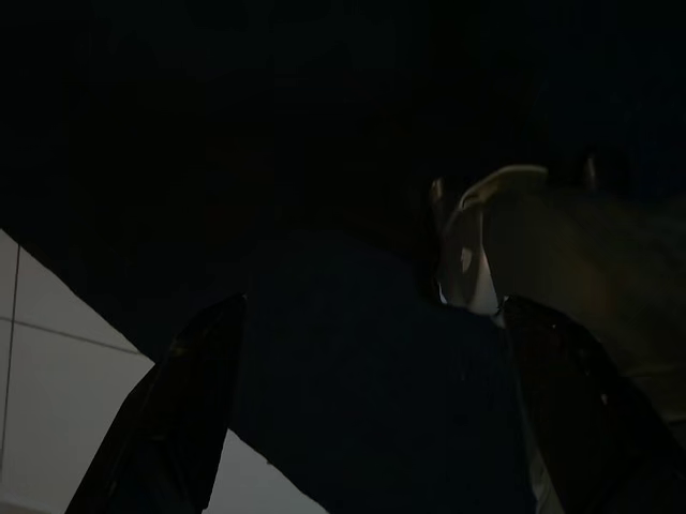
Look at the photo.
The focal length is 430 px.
Input: If you measured straight from the point at (x=387, y=365) to the point at (x=543, y=449) with a ruler, what would you get?
Output: roughly 21.1 inches
Input: am i right that the point at (x=387, y=365) is further from camera than the point at (x=557, y=469)
(yes/no)
Output: yes
Input: Check whether the distance from the camera to the point at (x=543, y=328) exceeds 5 inches. (yes/no)
Output: no
